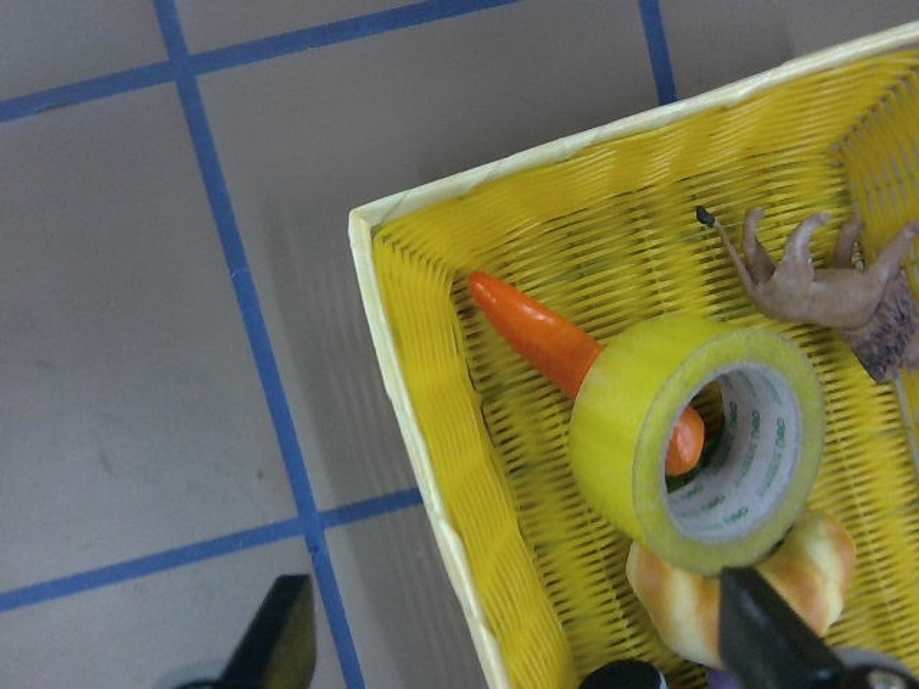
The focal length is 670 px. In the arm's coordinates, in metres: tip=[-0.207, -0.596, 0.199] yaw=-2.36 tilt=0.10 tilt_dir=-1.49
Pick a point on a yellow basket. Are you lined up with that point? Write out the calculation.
Yellow basket: pixel (432, 475)
Going straight down, the gripper lands at: (467, 453)
Gap right in the picture ≈ -0.017 m
Gap up in the picture ≈ -0.003 m
Picture right, in the arm's axes = (cos(yaw), sin(yaw)) = (cos(-2.36), sin(-2.36)) = (-0.710, -0.704)
Picture up, in the arm's axes = (-sin(yaw), cos(yaw)) = (0.704, -0.710)
Move = gap right × picture right + gap up × picture up = -0.017 × (-0.710, -0.704) + (-0.003) × (0.704, -0.710) = (0.010, 0.014) m
Goal = tip + move = (-0.207, -0.596) + (0.010, 0.014) = (-0.197, -0.582) m
Distance to move = √(0.010² + 0.014²) = 0.017 m
Lined up (within 0.02 m)? 0.017 < 0.02, so yes
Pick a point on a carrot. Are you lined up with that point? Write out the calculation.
Carrot: pixel (539, 330)
Going straight down, the gripper lands at: (467, 453)
Gap right in the picture ≈ 0.036 m
Gap up in the picture ≈ 0.059 m
Picture right, in the arm's axes = (cos(yaw), sin(yaw)) = (cos(-2.36), sin(-2.36)) = (-0.710, -0.704)
Picture up, in the arm's axes = (-sin(yaw), cos(yaw)) = (0.704, -0.710)
Move = gap right × picture right + gap up × picture up = 0.036 × (-0.710, -0.704) + 0.059 × (0.704, -0.710) = (0.016, -0.067) m
Goal = tip + move = (-0.207, -0.596) + (0.016, -0.067) = (-0.191, -0.663) m
Distance to move = √(0.016² + (-0.067)²) = 0.069 m
Lined up (within 0.02 m)? 0.069 ≥ 0.02, so no
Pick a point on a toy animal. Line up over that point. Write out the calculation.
Toy animal: pixel (826, 280)
Going straight down, the gripper lands at: (467, 453)
Gap right in the picture ≈ 0.176 m
Gap up in the picture ≈ 0.080 m
Picture right, in the arm's axes = (cos(yaw), sin(yaw)) = (cos(-2.36), sin(-2.36)) = (-0.710, -0.704)
Picture up, in the arm's axes = (-sin(yaw), cos(yaw)) = (0.704, -0.710)
Move = gap right × picture right + gap up × picture up = 0.176 × (-0.710, -0.704) + 0.080 × (0.704, -0.710) = (-0.069, -0.181) m
Goal = tip + move = (-0.207, -0.596) + (-0.069, -0.181) = (-0.276, -0.777) m
Distance to move = √((-0.069)² + (-0.181)²) = 0.194 m
Lined up to begin with (within 0.02 m)? 0.194 ≥ 0.02, so no
